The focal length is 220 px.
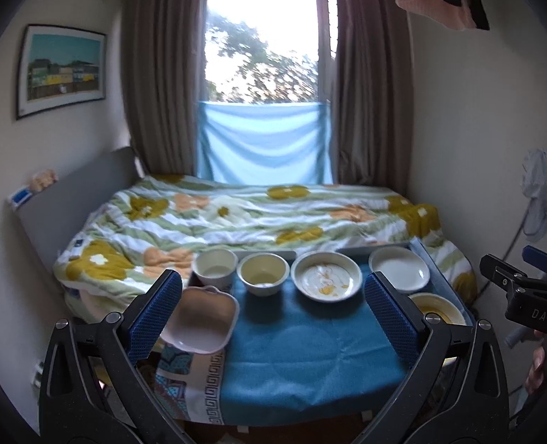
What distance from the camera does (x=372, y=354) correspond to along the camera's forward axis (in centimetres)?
32.9

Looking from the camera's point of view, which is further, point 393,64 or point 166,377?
point 393,64

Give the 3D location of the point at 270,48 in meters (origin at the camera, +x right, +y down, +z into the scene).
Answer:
(-0.022, -1.265, 1.215)

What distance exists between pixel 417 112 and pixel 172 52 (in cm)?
176.8

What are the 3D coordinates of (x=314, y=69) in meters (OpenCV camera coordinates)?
(0.306, -1.130, 1.310)

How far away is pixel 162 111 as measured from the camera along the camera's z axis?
1.220m

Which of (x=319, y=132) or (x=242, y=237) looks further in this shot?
(x=319, y=132)

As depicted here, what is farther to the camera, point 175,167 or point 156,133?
point 175,167

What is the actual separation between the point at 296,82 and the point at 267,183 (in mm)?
823

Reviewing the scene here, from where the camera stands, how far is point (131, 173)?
129.7cm

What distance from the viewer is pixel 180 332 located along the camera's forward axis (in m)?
0.376

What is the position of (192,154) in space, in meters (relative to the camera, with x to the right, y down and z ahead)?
(-0.600, -0.493, 1.473)

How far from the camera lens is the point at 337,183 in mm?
1611

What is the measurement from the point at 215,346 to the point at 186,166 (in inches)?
55.65

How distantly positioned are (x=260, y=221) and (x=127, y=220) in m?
0.702

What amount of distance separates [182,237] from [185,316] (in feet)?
2.082

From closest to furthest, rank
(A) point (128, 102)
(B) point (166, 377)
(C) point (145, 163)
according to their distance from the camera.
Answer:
(B) point (166, 377), (A) point (128, 102), (C) point (145, 163)

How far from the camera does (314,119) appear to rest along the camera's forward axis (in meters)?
1.478

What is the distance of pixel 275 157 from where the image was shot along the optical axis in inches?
63.20

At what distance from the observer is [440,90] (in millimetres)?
866

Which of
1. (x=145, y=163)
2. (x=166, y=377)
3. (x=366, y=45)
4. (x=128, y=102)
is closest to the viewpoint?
(x=166, y=377)

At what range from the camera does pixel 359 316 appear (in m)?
0.414

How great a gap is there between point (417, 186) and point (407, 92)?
2.311 ft
